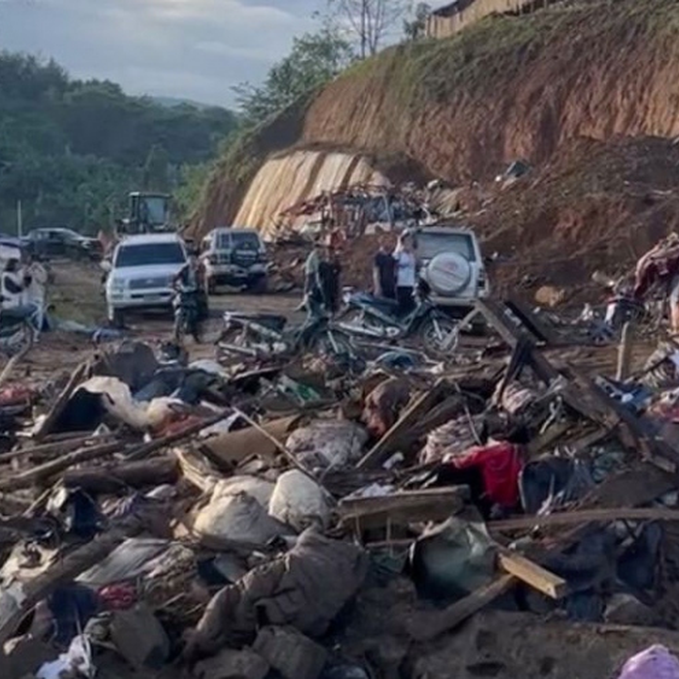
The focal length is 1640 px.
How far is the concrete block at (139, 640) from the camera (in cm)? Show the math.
Endpoints: (139, 604), (139, 669)
Real size ~ 28.4 cm
Size in pixels = 669 - 604 = 65 px
Depth = focal length * real size / size in pixels = 1640 * 28.4 / 65 = 716.6 cm
